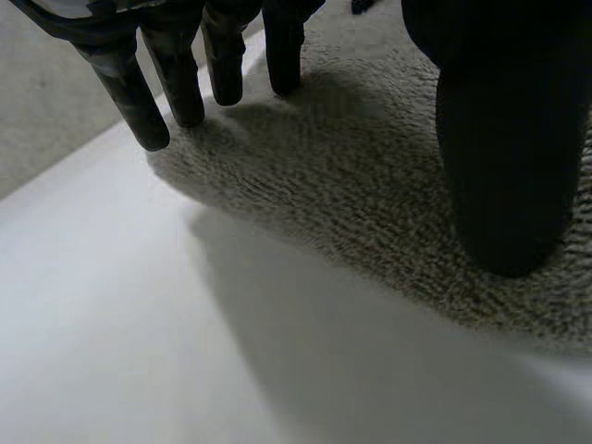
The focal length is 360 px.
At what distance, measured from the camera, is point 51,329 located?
8.62 inches

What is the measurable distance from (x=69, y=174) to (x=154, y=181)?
0.247m

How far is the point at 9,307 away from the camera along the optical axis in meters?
0.262

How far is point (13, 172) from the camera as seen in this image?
22.07 inches

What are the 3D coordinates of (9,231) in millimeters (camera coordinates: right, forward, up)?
(-317, 398, -7)

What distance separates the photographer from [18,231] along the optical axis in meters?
0.382

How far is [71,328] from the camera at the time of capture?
0.212 meters

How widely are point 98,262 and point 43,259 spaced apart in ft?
0.266

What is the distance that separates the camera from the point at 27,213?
16.70 inches

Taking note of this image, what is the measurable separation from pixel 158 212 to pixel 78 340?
10.1cm

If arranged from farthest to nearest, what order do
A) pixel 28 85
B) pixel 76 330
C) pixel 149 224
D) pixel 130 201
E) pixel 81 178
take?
1. pixel 28 85
2. pixel 81 178
3. pixel 130 201
4. pixel 149 224
5. pixel 76 330

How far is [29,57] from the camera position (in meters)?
0.514

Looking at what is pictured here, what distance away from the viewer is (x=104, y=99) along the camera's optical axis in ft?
1.898

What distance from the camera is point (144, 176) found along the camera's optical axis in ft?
1.092

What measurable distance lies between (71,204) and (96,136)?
27.6cm

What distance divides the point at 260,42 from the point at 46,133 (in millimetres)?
362

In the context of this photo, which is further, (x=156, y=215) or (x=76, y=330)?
(x=156, y=215)

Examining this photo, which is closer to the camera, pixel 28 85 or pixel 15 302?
pixel 15 302

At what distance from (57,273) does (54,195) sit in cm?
20.7

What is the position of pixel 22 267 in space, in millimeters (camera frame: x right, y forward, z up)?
(-231, 303, -36)

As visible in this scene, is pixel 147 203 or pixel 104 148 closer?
pixel 147 203

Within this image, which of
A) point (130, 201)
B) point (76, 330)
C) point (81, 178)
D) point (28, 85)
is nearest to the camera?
point (76, 330)

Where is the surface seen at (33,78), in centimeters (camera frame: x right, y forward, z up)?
(-38.4, 52.5, 21.5)
